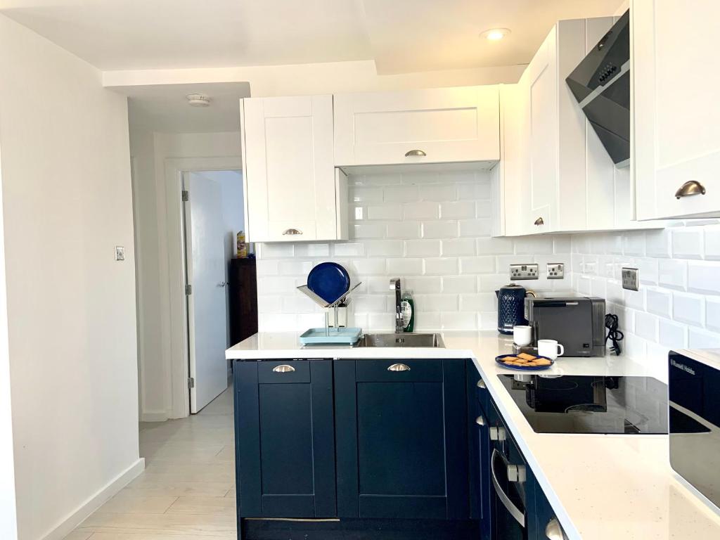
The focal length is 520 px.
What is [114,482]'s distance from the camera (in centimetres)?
309

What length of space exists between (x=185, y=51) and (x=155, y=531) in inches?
99.4

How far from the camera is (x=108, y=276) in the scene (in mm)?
3088

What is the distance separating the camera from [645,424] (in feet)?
4.53

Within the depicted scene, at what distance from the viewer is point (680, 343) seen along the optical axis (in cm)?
172

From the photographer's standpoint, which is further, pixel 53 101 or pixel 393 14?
pixel 53 101

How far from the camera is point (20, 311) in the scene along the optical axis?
2367 mm

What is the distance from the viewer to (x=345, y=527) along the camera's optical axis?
251cm

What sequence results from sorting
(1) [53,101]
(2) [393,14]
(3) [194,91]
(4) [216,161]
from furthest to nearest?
(4) [216,161] → (3) [194,91] → (1) [53,101] → (2) [393,14]

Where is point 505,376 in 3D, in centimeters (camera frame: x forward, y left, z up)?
(191, -53, -39)

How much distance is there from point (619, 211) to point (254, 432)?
6.12 ft

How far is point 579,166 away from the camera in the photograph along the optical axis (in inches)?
74.0

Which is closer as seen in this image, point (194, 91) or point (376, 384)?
point (376, 384)

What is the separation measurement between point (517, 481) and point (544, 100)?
1423 millimetres

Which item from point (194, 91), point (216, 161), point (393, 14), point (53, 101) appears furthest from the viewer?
point (216, 161)

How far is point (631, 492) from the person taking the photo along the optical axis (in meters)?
1.01

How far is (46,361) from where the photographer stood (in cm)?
254

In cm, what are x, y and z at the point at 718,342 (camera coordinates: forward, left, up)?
(151, -103, -21)

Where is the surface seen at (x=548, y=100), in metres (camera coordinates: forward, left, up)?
(2.01, -0.72, 0.65)

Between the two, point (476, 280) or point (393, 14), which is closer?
point (393, 14)

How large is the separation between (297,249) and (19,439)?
164cm

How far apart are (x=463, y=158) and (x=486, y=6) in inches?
28.4

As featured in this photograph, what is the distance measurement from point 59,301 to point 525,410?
2.30 metres
